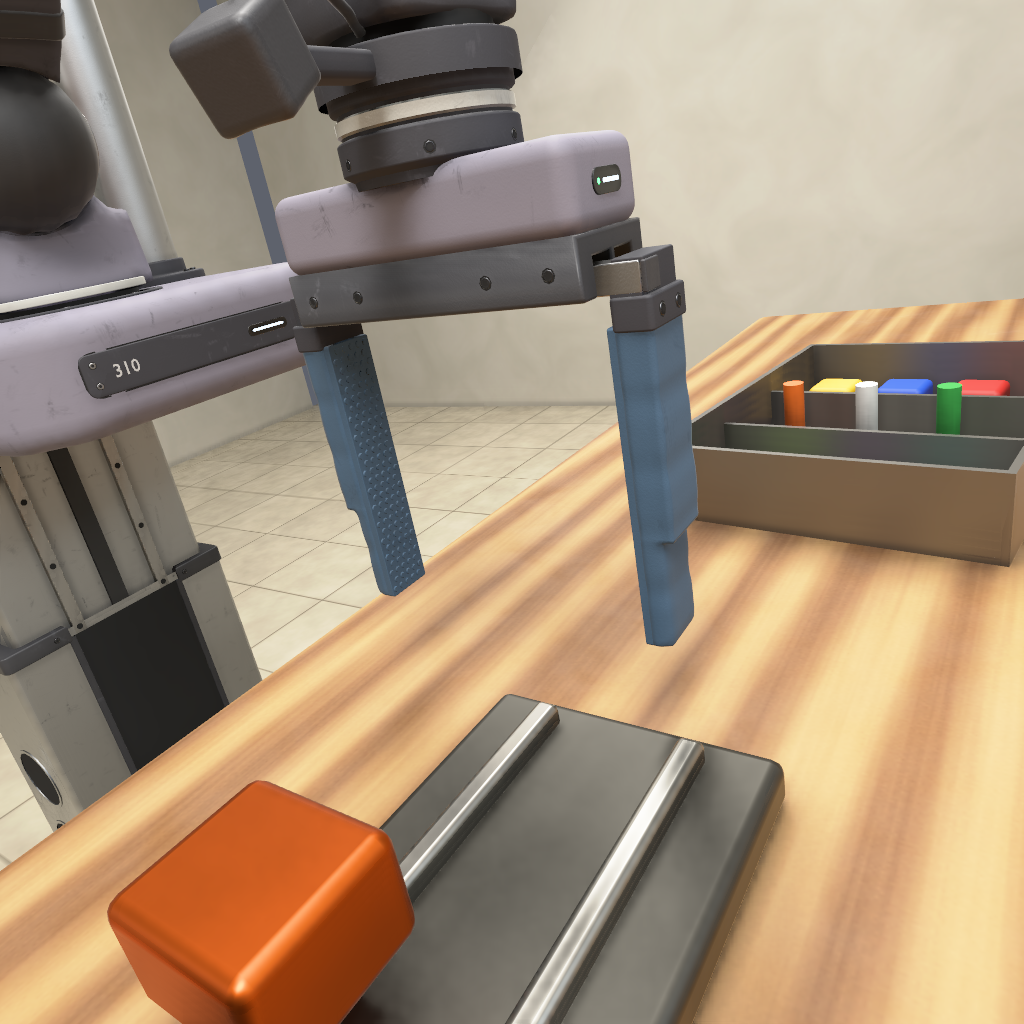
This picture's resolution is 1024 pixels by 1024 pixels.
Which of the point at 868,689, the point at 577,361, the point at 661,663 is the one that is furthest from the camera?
the point at 577,361

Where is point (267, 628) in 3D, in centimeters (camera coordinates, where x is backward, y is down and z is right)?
(-226.1, 34.5, -72.3)

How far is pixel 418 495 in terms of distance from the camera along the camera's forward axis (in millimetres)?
3101

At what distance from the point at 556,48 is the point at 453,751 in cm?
360.4

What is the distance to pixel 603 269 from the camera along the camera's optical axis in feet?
0.773

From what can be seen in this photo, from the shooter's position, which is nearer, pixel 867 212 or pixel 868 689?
pixel 868 689

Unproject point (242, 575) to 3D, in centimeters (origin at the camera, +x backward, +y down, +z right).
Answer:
(-266.4, 22.1, -93.9)

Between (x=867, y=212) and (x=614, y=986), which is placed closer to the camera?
(x=614, y=986)

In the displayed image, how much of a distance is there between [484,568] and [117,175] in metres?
0.501

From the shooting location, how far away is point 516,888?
0.770 ft

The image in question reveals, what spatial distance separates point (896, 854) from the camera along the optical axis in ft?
0.796

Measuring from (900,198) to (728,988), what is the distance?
10.456 ft

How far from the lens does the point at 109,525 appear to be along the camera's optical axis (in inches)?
27.50

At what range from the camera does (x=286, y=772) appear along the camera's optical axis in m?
0.334

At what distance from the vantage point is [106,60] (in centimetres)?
65.2

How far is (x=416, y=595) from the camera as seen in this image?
0.468 meters

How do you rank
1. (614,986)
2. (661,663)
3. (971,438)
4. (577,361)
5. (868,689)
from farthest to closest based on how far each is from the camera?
(577,361)
(971,438)
(661,663)
(868,689)
(614,986)

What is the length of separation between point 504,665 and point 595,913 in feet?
0.570

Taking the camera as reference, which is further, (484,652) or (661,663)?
(484,652)

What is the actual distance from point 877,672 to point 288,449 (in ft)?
13.439

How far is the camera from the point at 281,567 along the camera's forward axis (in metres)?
2.667

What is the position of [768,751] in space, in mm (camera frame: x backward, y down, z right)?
(-294, 92, 99)

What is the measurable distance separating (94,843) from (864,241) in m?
3.229
